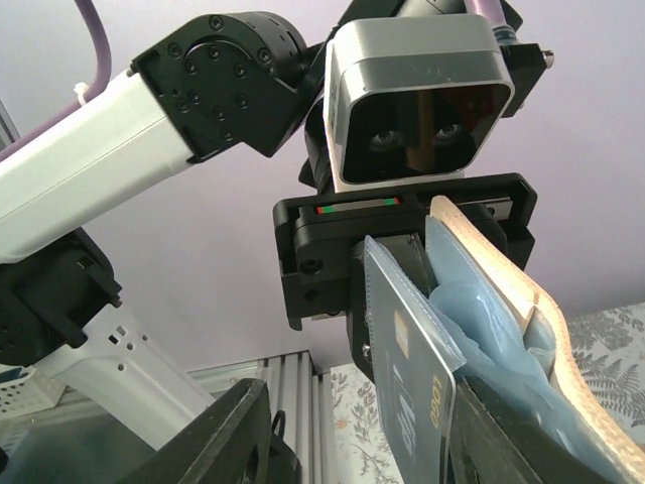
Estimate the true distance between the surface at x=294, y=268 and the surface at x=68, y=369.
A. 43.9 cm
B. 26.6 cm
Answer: B.
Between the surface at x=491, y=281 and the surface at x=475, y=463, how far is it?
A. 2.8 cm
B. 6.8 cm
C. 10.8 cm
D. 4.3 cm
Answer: D.
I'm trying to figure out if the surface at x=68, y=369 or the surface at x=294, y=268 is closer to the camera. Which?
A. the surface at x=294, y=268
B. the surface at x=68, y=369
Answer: A.
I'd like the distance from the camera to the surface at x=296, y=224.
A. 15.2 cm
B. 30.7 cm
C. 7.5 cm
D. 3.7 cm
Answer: A.
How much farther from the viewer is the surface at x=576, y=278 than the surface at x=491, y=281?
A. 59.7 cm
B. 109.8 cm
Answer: A.
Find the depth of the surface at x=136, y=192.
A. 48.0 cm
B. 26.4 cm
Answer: B.
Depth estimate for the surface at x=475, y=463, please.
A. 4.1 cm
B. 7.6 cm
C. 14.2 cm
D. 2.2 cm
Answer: B.
